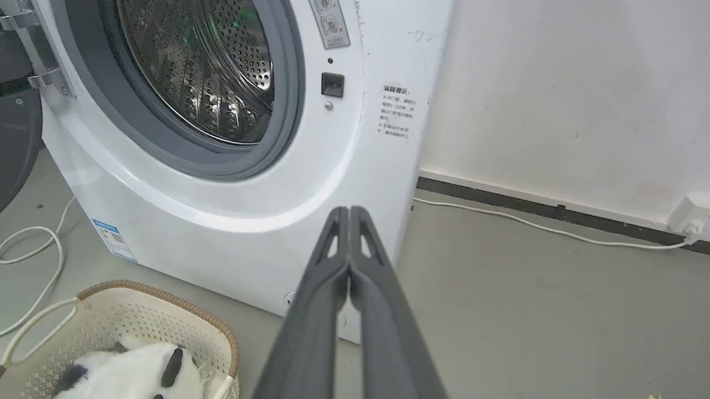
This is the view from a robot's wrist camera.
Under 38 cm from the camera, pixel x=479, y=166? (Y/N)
N

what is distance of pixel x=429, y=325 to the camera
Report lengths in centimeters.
63.8 cm

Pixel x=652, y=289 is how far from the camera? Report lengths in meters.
0.723 m

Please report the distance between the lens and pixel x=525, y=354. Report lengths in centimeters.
60.6 cm

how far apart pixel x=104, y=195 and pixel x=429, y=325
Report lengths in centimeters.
65.2 cm

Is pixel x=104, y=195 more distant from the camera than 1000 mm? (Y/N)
N

